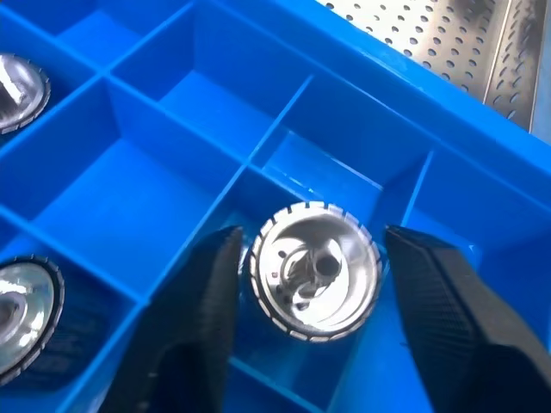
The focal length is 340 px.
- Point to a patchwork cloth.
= not in the image
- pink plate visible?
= no
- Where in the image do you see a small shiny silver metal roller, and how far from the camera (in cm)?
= <315, 270>, 10.2 centimeters
